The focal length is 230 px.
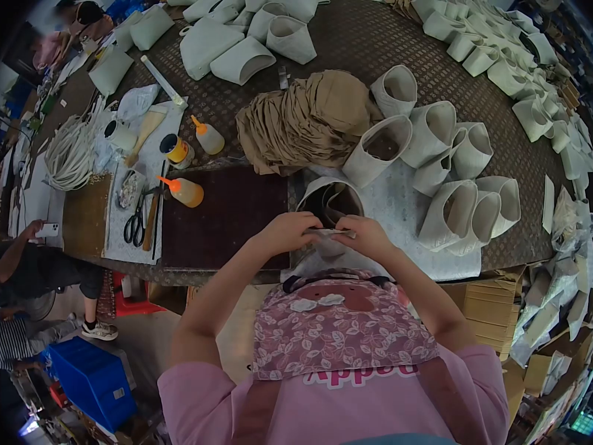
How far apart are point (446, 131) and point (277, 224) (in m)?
0.566

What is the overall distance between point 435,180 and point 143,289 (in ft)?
6.046

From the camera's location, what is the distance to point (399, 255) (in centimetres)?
40.2

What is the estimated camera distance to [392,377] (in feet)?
0.602

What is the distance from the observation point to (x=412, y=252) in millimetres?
601

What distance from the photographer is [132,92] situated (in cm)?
68.2

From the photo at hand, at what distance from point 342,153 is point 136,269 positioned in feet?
2.499

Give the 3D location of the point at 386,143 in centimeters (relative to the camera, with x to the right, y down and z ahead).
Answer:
(26.9, -24.0, 62.5)

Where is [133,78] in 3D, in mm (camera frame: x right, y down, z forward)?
(-837, -739, 761)

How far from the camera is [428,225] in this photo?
1.761 ft

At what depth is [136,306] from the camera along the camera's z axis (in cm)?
110.9

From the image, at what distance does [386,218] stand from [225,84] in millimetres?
722

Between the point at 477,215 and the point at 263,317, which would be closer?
the point at 263,317

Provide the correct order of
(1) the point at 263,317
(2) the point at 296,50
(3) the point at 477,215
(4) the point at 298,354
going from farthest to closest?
1. (2) the point at 296,50
2. (3) the point at 477,215
3. (1) the point at 263,317
4. (4) the point at 298,354

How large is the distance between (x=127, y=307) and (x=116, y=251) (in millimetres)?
624

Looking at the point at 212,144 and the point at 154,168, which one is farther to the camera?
the point at 154,168

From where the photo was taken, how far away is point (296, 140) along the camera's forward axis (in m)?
0.559

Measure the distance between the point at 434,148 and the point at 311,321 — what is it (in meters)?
0.505

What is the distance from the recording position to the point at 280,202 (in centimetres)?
61.7

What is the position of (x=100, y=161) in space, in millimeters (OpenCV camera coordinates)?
(-809, -259, 656)

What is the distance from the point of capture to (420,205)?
24.05 inches

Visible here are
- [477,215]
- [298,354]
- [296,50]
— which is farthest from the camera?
[296,50]

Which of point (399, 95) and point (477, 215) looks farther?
point (399, 95)
